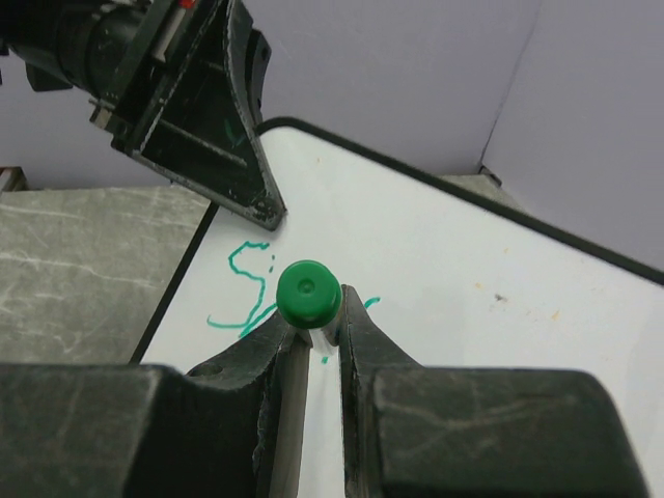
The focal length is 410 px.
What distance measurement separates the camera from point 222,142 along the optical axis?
0.709 ft

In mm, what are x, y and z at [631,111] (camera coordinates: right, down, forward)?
(349, -161, 484)

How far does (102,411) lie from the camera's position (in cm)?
3.2

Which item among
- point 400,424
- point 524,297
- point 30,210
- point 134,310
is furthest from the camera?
point 30,210

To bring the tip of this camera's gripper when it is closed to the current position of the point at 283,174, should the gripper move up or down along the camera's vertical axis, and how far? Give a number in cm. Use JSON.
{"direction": "up", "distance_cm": 5.7}

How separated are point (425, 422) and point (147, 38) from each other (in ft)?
0.750

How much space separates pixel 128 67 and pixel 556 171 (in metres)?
0.579

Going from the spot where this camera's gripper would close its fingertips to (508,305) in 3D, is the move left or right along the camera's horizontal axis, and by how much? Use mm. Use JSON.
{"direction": "right", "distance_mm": 82}

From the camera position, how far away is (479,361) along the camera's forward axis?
182 millimetres

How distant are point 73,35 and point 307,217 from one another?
6.46 inches

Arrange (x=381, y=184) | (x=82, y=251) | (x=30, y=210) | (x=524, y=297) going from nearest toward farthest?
(x=524, y=297) → (x=381, y=184) → (x=82, y=251) → (x=30, y=210)

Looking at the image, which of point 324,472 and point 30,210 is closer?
point 324,472

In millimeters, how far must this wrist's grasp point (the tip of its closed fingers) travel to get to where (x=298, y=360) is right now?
48

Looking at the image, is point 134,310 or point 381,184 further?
point 134,310

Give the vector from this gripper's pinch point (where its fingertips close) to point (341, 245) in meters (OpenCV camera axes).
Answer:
(0.006, -0.019, 0.057)

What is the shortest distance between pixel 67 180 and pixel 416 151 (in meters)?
0.531

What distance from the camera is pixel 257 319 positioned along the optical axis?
20.8 centimetres

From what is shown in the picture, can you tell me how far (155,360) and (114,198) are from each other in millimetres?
379

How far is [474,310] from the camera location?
7.36 inches

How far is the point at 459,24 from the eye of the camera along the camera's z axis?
0.579 metres

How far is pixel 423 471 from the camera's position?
3.0 cm

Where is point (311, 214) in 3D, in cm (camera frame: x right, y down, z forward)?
(-1.5, -1.7, 21.2)

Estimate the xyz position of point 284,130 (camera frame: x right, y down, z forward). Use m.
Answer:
(-0.030, -0.064, 0.224)

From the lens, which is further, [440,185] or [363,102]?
[363,102]

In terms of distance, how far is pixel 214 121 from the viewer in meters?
0.216

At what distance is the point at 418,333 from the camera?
19.0 cm

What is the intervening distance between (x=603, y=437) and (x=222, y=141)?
8.44 inches
